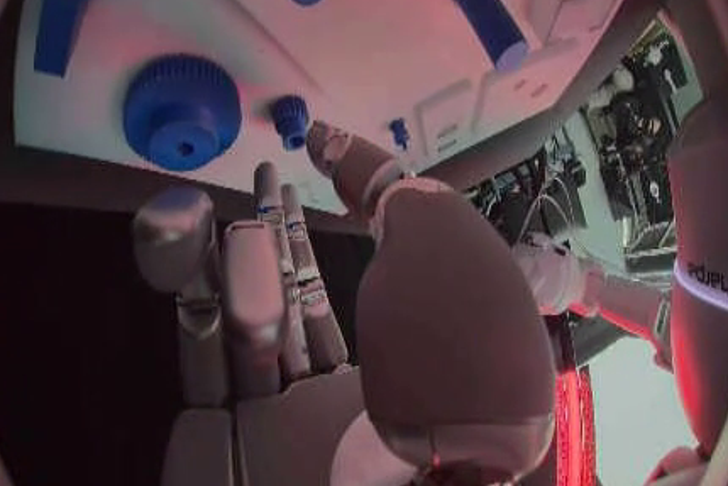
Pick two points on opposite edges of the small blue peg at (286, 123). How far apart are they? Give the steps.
True size ≈ 2.1 cm
Opposite edges: (274, 128), (308, 117)
Size in the image = √((308 - 274)² + (128 - 117)²) = 36 px
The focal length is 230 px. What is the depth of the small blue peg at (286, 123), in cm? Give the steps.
Depth = focal length · true size / size in the image = 230 · 2.1 / 36 = 13.4 cm
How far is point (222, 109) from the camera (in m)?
0.091
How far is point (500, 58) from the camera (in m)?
0.067
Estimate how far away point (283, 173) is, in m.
0.202
